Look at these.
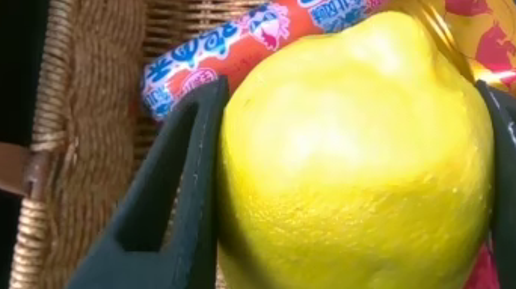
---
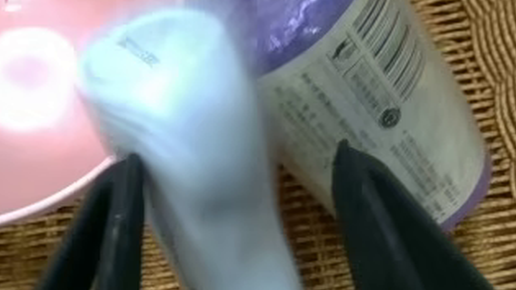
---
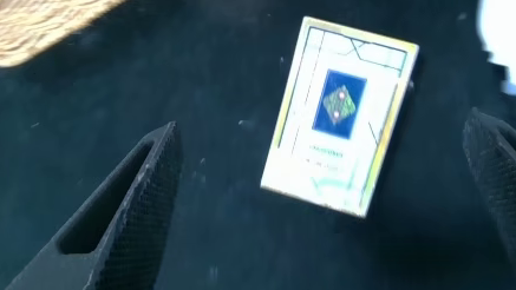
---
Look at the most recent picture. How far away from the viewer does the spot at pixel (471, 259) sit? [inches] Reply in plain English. The spot at pixel (471, 259) has a depth from the camera of 8.3 inches.
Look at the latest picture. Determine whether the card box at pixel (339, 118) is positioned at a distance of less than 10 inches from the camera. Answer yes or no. Yes
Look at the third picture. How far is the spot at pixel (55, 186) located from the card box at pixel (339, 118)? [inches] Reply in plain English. From the spot at pixel (55, 186) to the card box at pixel (339, 118) it is 7.7 inches.
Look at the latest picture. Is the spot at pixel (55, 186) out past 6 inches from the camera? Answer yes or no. Yes
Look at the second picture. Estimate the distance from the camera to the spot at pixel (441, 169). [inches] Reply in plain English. The z-distance from the camera to the spot at pixel (441, 169) is 7.1 inches.
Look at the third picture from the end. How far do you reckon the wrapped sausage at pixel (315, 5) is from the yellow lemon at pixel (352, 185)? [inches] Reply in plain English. The segment joining the wrapped sausage at pixel (315, 5) and the yellow lemon at pixel (352, 185) has a length of 5.0 inches.
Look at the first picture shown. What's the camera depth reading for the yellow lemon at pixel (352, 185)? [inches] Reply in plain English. From the lens, the yellow lemon at pixel (352, 185) is about 3.7 inches away.
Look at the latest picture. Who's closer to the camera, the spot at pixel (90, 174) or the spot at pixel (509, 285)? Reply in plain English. Between the spot at pixel (90, 174) and the spot at pixel (509, 285), the one more in the foreground is the spot at pixel (509, 285).
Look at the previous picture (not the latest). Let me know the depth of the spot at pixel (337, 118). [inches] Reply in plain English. The scene depth at the spot at pixel (337, 118) is 6.1 inches.
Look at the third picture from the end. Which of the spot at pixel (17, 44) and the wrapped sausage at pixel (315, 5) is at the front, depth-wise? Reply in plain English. In the depth comparison of the spot at pixel (17, 44) and the wrapped sausage at pixel (315, 5), the closer one is the wrapped sausage at pixel (315, 5).
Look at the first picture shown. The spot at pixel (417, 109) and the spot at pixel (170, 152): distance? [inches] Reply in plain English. The spot at pixel (417, 109) and the spot at pixel (170, 152) are 2.1 inches apart.
